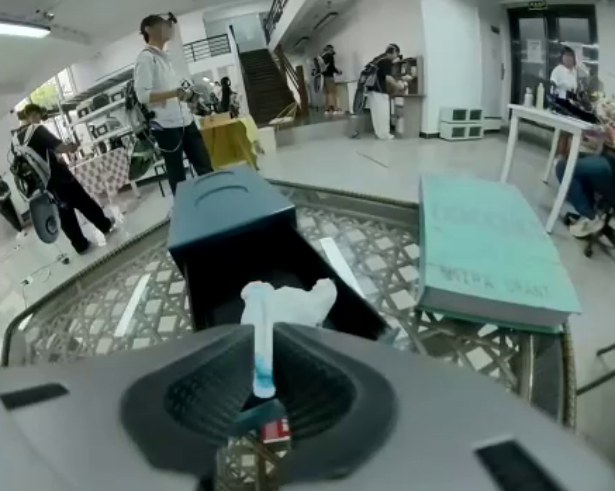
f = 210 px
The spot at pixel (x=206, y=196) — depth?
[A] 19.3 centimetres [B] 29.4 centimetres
B
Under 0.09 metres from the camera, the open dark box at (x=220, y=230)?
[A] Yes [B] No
B
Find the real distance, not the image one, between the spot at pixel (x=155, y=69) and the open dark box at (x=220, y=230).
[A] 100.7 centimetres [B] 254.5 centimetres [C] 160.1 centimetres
C
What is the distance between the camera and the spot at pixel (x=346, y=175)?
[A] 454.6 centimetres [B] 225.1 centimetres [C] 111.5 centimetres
B
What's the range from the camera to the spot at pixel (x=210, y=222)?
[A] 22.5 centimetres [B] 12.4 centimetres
A
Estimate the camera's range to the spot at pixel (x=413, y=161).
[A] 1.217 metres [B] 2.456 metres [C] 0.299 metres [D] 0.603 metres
B
